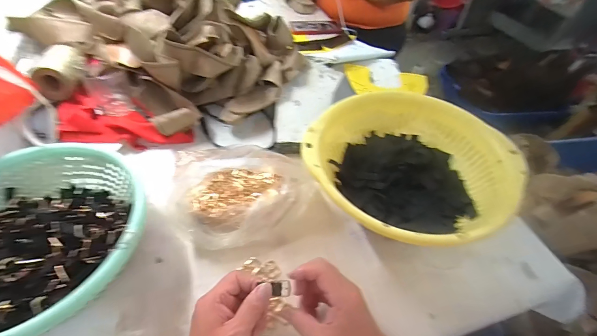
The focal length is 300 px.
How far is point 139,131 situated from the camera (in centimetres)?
56.5

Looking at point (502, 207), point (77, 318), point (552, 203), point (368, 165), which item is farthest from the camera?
point (552, 203)

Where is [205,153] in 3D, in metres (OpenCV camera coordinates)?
(-0.170, -0.027, 0.541)

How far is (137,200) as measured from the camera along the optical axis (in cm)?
38.0

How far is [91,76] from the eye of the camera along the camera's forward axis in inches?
23.03

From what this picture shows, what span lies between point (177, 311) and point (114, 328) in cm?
7.4

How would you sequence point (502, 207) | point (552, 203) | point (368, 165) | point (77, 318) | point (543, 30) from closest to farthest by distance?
point (77, 318)
point (502, 207)
point (368, 165)
point (552, 203)
point (543, 30)

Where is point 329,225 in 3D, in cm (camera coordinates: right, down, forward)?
(4.8, 8.7, 45.6)

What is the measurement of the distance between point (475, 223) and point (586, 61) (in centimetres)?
120.7

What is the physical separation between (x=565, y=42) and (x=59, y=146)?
1.703 metres

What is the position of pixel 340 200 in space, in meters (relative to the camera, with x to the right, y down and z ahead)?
(0.053, 0.041, 0.374)

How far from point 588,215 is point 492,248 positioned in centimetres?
27.3

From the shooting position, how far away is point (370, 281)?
0.418 m

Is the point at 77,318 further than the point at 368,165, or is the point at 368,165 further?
the point at 368,165

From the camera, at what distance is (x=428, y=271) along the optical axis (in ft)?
1.375

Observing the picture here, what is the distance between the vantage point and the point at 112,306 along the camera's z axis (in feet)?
1.253

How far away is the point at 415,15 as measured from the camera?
6.352ft

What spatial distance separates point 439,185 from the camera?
18.65 inches

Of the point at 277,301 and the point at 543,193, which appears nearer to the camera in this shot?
the point at 277,301

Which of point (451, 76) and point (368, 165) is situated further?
point (451, 76)

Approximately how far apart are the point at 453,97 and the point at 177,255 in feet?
4.977

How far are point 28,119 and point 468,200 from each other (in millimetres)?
775

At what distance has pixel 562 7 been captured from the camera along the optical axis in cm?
124.1
